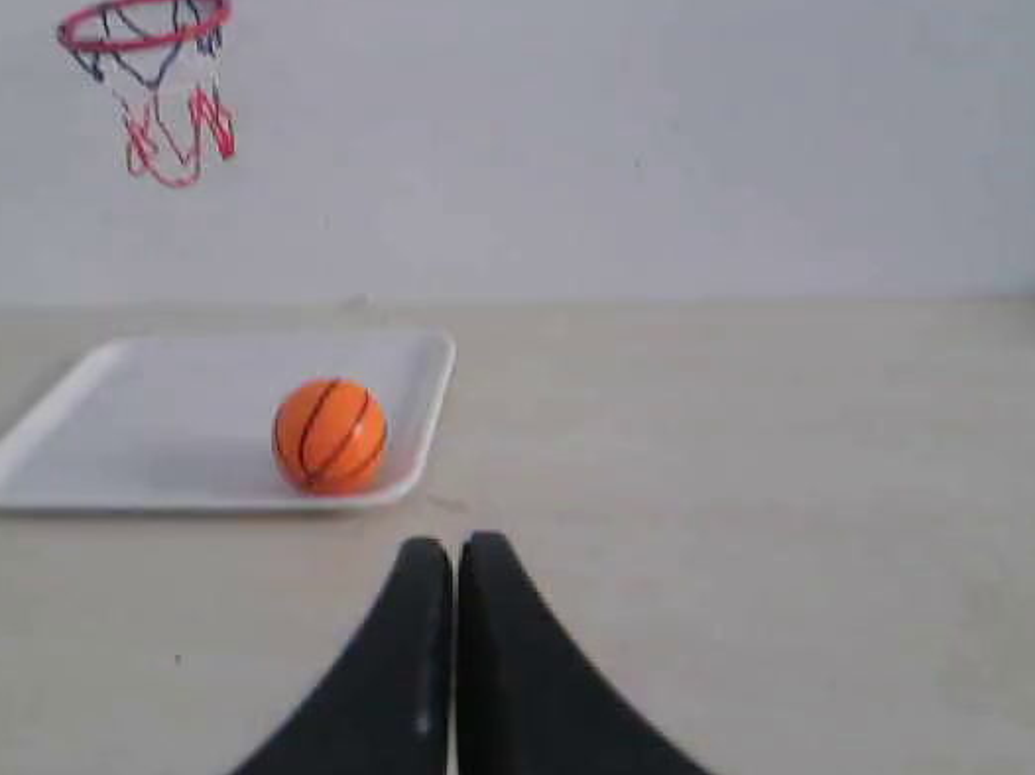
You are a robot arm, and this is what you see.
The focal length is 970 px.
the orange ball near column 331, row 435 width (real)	5.8 cm
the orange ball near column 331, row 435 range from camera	48.2 cm
